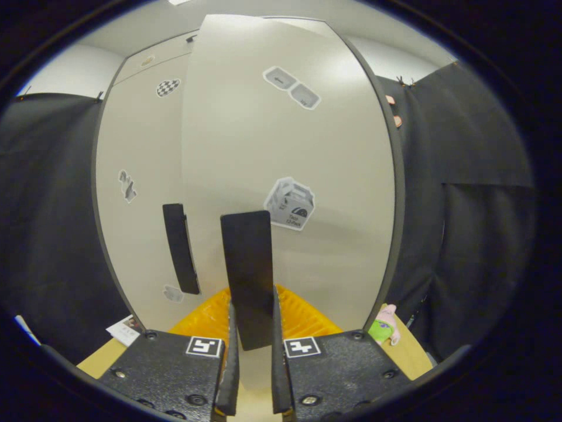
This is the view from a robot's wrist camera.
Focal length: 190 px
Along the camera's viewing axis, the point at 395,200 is 22.0 centimetres out.
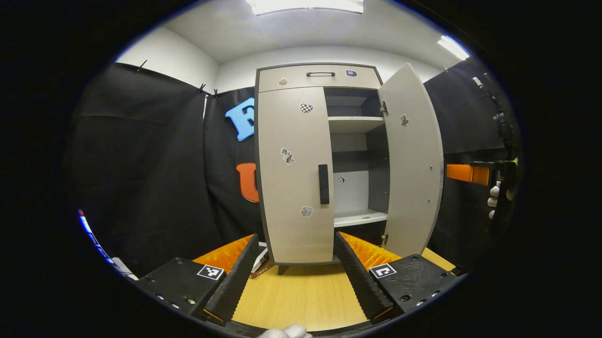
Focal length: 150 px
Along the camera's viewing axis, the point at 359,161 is 75.8 centimetres out.
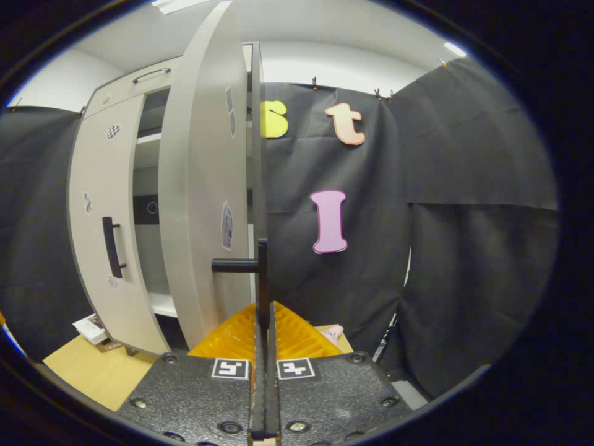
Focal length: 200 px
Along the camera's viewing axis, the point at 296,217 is 87.6 centimetres out.
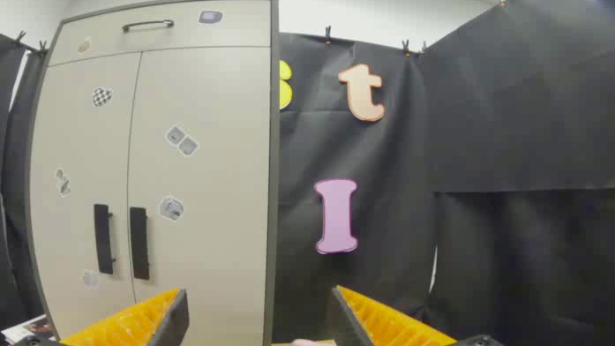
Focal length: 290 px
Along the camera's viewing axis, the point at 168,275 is 43.1 centimetres out.
